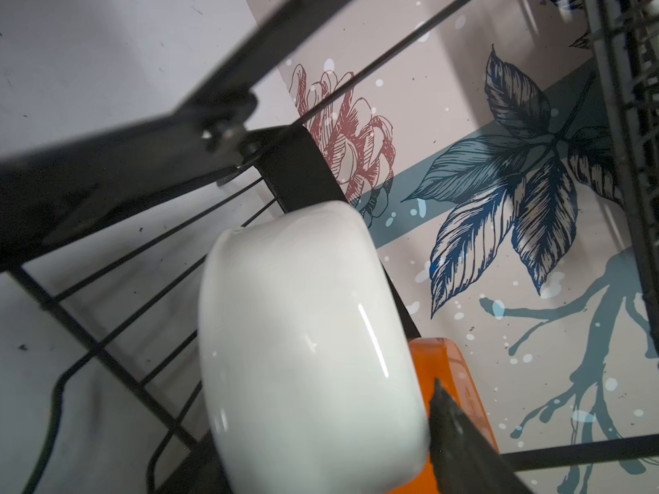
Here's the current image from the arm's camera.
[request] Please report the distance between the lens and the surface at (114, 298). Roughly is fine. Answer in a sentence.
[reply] The surface at (114, 298) has a depth from the camera of 0.12 metres.
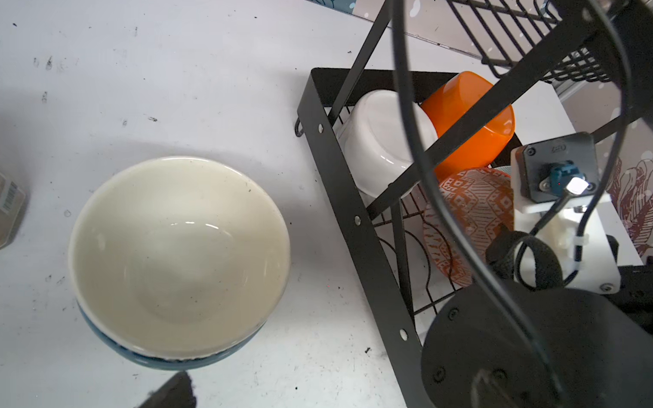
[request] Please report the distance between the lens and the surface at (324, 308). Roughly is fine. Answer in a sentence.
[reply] The surface at (324, 308) has a depth from the camera of 0.27 metres.
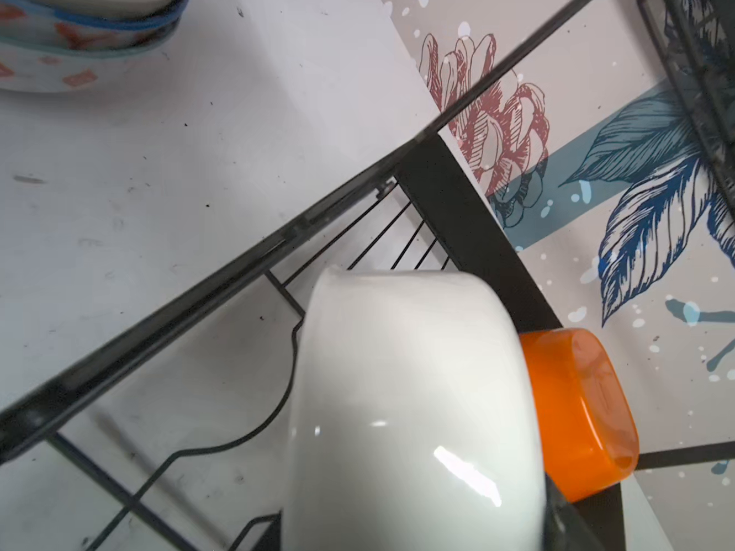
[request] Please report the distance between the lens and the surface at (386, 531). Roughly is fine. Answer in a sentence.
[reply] The surface at (386, 531) has a depth from the camera of 0.06 metres.
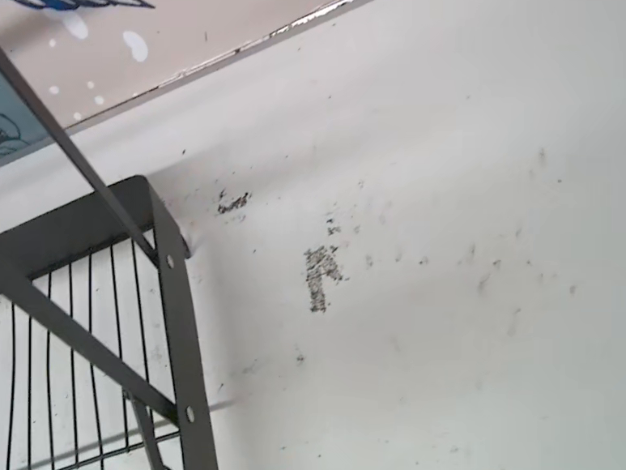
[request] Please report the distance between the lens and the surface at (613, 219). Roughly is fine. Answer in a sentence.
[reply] The surface at (613, 219) has a depth from the camera of 0.34 metres.
